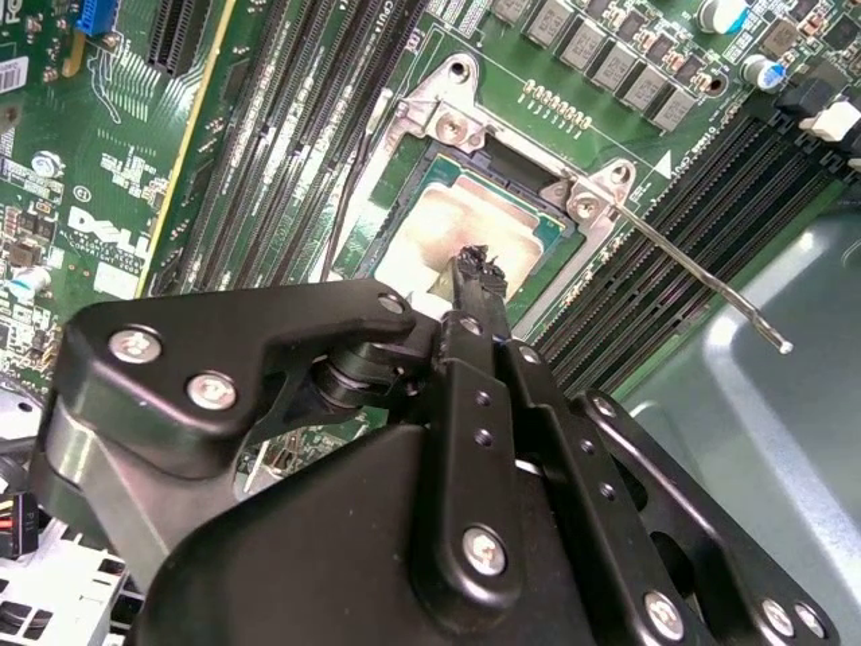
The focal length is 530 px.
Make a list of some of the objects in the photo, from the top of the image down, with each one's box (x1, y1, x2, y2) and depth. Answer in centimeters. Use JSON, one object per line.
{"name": "green motherboard", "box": [0, 0, 861, 397], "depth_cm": 15.4}
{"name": "black memory slot", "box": [270, 0, 429, 284], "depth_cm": 13.4}
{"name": "black memory slot", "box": [179, 0, 315, 284], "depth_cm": 13.6}
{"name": "black memory slot", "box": [199, 0, 338, 289], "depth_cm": 13.9}
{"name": "black memory slot", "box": [234, 0, 383, 287], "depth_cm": 14.1}
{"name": "black expansion slot", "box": [147, 0, 211, 77], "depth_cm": 12.8}
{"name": "cylindrical capacitor", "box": [741, 54, 786, 93], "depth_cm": 13.4}
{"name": "black expansion slot", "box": [537, 100, 857, 396], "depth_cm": 15.3}
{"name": "white plastic connector", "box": [799, 100, 861, 143], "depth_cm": 13.0}
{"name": "cylindrical capacitor", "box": [7, 266, 51, 303], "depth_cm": 17.3}

